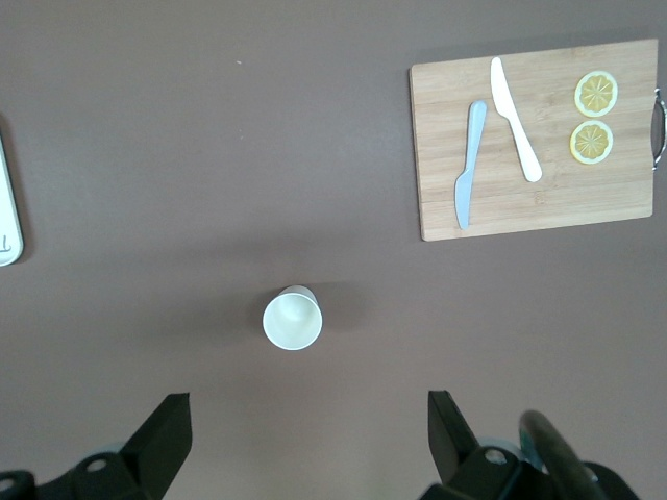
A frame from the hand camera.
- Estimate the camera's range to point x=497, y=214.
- 22.5 in.
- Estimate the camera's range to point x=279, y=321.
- 22.2 in.
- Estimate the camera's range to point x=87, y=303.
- 23.4 in.
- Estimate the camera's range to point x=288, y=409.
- 24.7 in.
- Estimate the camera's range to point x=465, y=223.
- 22.5 in.
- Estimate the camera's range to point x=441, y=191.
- 22.2 in.
